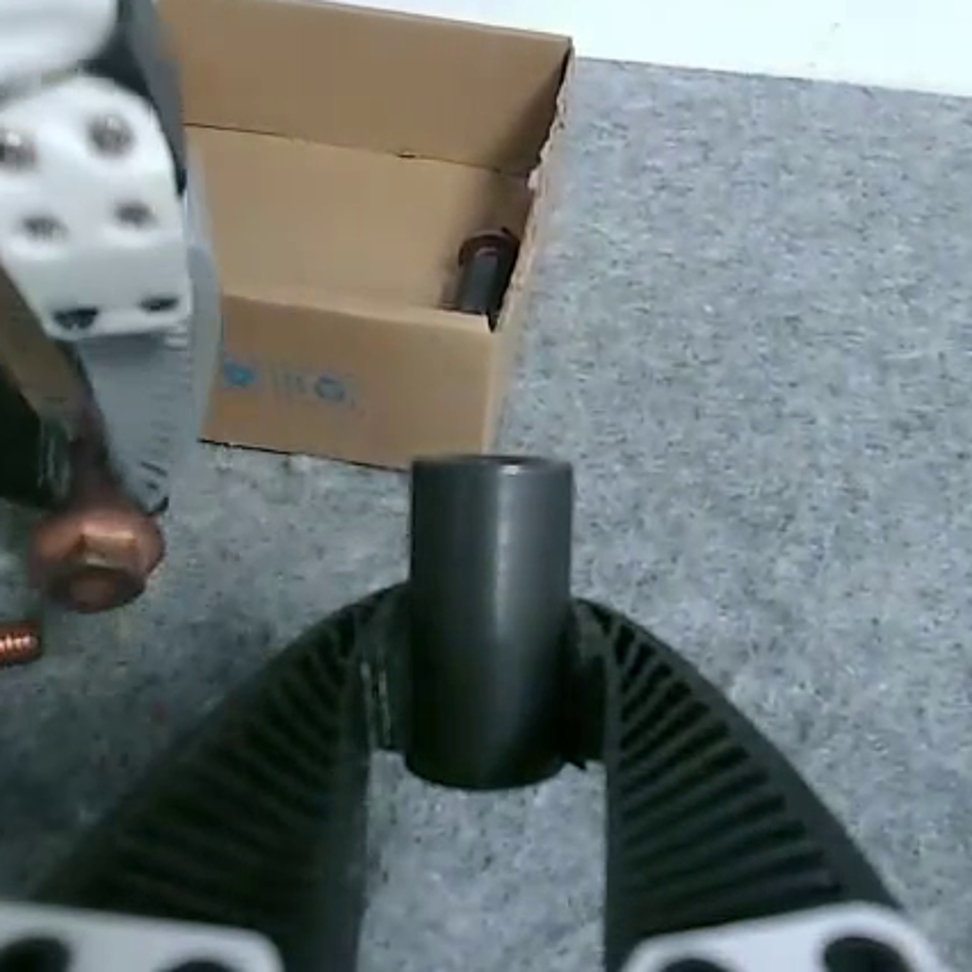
Prompt: Before the grasp: does the smooth black tubular sleeve @ (487, 594) fit within a 0.03 metres grip aperture? Answer in JSON.
Response: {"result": true}

Prompt: Length of the smooth black tubular sleeve @ (487, 594)? I need it in metres. Round it. Answer in JSON.
Response: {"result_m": 0.04}

Prompt: Checking: how far is the box @ (361, 138) from my camera right now? I need it in metres. Round it. Answer in JSON.
Response: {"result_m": 0.36}

Prompt: I need to know which of the threaded copper bolt @ (10, 642) and the smooth black tubular sleeve @ (487, 594) is farther from the camera. Answer in JSON.
Response: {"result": "threaded copper bolt"}

